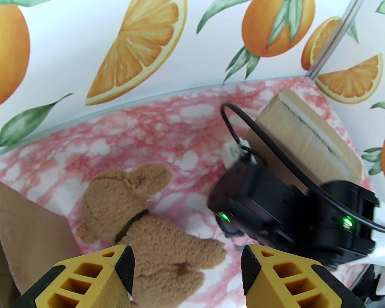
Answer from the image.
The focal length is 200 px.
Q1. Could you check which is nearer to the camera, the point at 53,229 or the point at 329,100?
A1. point at 53,229

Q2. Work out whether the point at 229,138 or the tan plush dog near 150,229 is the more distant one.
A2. point at 229,138

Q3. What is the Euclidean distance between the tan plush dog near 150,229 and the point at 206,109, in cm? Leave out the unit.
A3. 32.7

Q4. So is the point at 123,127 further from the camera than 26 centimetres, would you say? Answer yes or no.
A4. Yes

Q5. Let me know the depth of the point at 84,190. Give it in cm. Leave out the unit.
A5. 35.9

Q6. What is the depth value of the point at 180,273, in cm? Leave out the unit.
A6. 22.3

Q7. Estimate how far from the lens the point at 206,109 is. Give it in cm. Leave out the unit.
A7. 48.5

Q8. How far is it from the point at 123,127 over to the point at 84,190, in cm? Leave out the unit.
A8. 16.4

